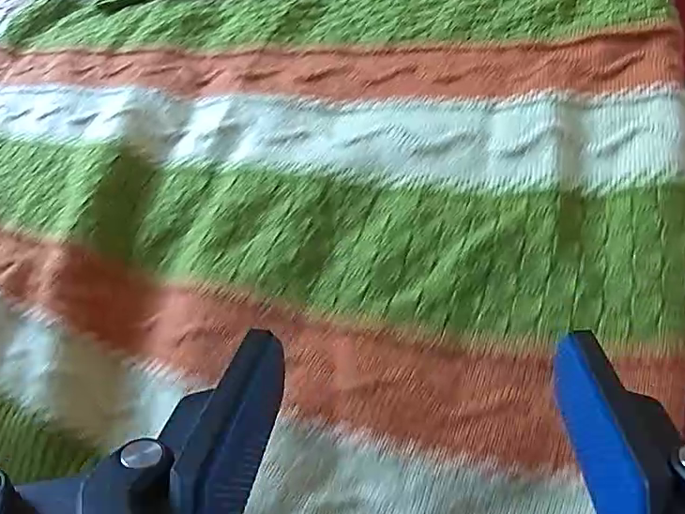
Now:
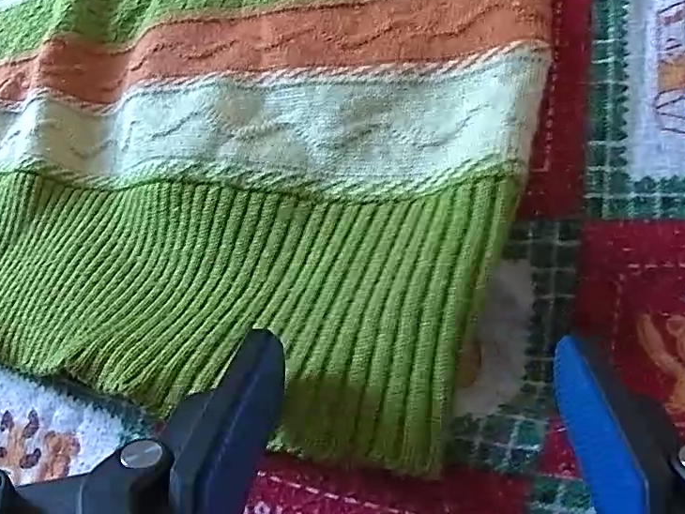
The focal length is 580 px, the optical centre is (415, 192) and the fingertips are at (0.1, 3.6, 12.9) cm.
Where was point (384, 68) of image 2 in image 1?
[489, 464]
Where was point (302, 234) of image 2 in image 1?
out of view
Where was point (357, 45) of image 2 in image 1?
[458, 421]
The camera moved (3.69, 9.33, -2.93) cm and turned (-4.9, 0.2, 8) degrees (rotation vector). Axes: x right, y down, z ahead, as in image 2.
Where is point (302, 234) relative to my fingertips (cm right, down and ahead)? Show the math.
Same point in image 1: out of view, so can't triangulate
Depth by eye ≈ 15.5 cm
Right of the camera = (x - centre x) × depth / focal length = (302 - 415) × 15.5 / 580 = -3.0 cm
Down from the camera = (y - centre y) × depth / focal length = (234 - 192) × 15.5 / 580 = 1.1 cm
From the fingertips = (right, down, depth) - fingertips = (-3.0, 1.1, 15.5) - (0.1, 3.6, 12.9) = (-3.1, -2.5, 2.6) cm
If I closed now, would that point be between the fingertips? no
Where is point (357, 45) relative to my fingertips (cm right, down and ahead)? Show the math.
Same point in image 1: (458, 421)
Lens distortion: small
With the camera's turn undone = (458, 421) rotated by (4.9, -0.2, -8) degrees = (482, 358)
Parallax in y = 358 - 45 = 313 px
Pixels from centre = 358 - 192 = 166 px
Depth = (focal length × move down - pixels from centre × move ahead) / parallax = (580 × 9.33 - 166 × (-2.93)) / 313 = (5411.4 - (-486.38)) / 313 = 5897.78 / 313 = 18.8 cm
Right of the camera = (x - centre x) × depth / focal length = (357 - 415) × 18.8 / 580 = -1.9 cm
Down from the camera = (y - centre y) × depth / focal length = (45 - 192) × 18.8 / 580 = -4.8 cm
From the fingertips = (right, down, depth) - fingertips = (-1.9, -4.8, 18.8) - (0.1, 3.6, 12.9) = (-2.0, -8.4, 5.9) cm
If I closed now, would that point be between the fingertips? no
